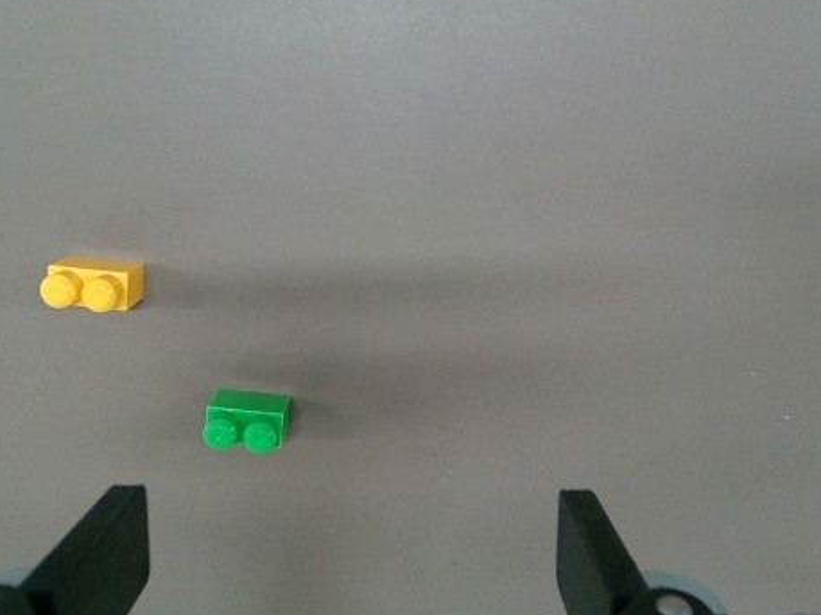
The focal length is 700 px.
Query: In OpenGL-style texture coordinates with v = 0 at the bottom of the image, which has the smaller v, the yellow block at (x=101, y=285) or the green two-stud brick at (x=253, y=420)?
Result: the green two-stud brick
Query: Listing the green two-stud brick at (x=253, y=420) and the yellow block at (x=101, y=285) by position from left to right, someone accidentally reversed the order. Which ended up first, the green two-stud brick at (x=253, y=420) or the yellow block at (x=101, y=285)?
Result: the green two-stud brick
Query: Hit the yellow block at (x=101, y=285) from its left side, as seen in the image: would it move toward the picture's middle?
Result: yes
